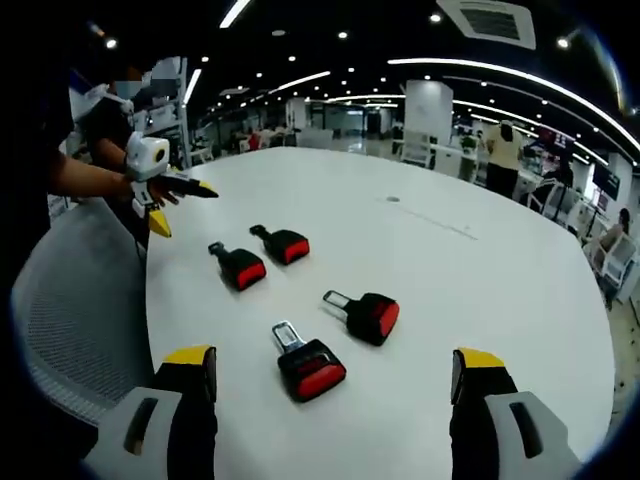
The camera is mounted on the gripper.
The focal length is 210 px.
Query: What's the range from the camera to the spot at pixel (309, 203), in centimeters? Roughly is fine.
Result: About 54 cm.
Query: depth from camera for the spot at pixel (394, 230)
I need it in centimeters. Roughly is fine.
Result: 42 cm, roughly.
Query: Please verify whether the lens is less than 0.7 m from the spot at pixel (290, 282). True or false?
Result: True.
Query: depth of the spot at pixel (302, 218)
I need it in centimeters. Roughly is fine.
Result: 47 cm or so.
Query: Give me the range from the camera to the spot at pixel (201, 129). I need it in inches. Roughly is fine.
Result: Around 189 in.
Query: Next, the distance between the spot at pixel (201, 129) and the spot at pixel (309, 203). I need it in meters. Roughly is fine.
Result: approx 6.62 m
